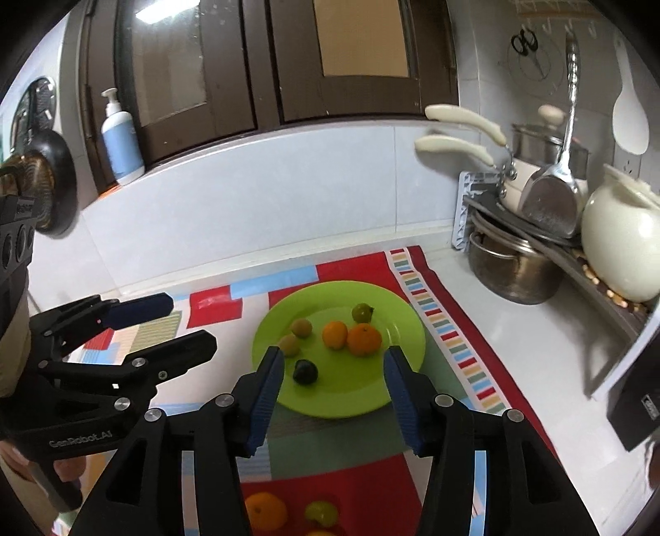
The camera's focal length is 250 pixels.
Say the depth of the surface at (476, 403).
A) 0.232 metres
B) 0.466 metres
A)
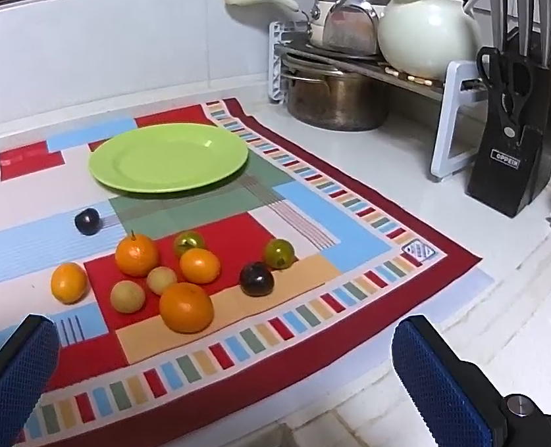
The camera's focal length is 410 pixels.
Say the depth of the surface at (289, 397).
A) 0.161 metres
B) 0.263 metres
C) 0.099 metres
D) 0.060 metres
B)
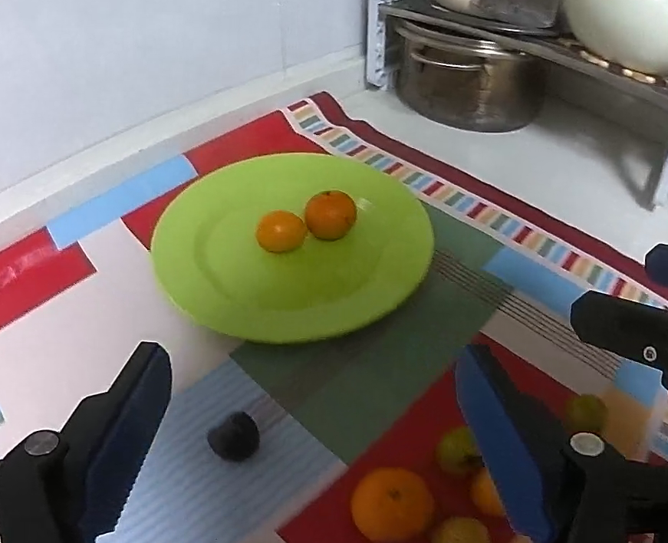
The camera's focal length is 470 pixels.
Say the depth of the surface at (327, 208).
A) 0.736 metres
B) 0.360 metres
B)
